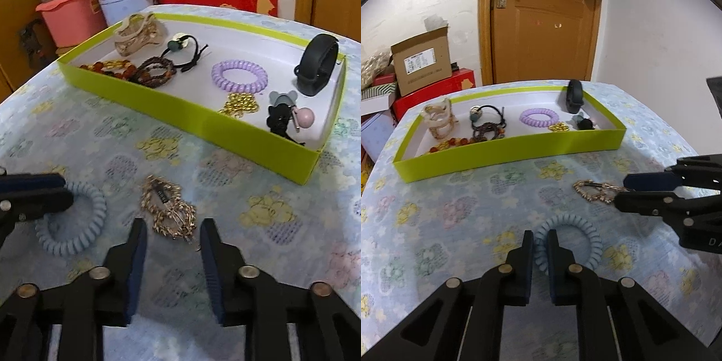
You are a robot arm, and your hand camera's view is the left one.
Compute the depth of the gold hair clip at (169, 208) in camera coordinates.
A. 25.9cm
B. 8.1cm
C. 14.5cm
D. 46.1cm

C.

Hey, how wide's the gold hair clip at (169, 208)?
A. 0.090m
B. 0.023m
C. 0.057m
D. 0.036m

D.

